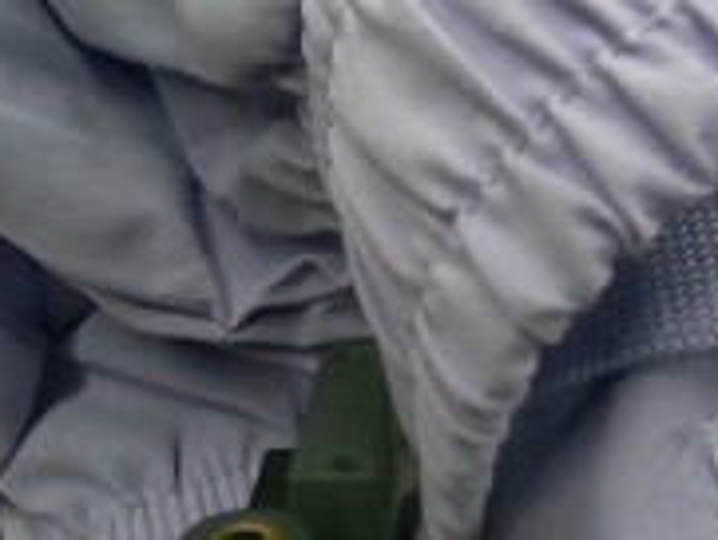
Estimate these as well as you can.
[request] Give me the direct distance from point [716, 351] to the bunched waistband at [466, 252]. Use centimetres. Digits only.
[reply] 2.1
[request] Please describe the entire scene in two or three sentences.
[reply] The view is filled with crumpled, pale grey fabric, including a gathered, stitched band that runs down from the upper right. A dark green, hard-edged part, probably belonging to the gripper, projects from the bottom edge and meets the fabric. A coarsely woven, darker grey material is visible at the right.
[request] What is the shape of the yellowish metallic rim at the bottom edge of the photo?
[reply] Round, like a ring
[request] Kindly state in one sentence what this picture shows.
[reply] The picture shows a close view of bunched grey fabric with gathered, stitched sections and a dark green gripper-like part at the bottom.
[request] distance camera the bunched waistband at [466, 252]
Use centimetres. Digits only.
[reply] 6.1
